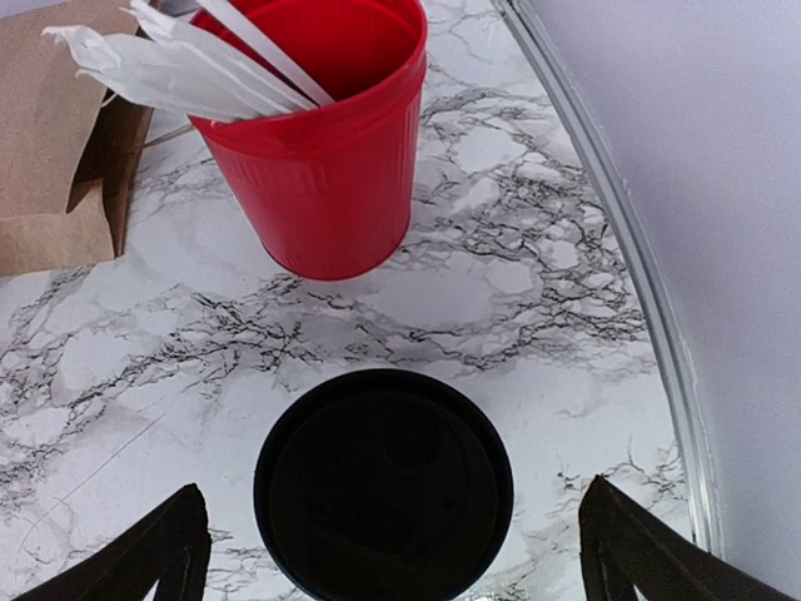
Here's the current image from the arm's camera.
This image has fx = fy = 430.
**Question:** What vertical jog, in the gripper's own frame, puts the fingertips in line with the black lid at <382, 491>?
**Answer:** down 0.023 meters

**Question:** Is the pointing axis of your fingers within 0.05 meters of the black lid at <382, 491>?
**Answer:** yes

